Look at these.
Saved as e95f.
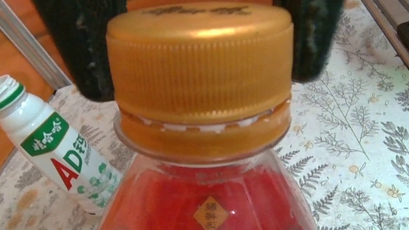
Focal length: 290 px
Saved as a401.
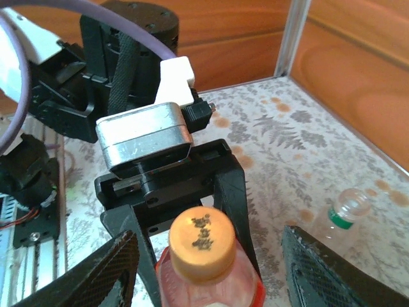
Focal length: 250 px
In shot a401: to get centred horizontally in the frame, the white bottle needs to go left.
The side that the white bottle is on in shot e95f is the left.
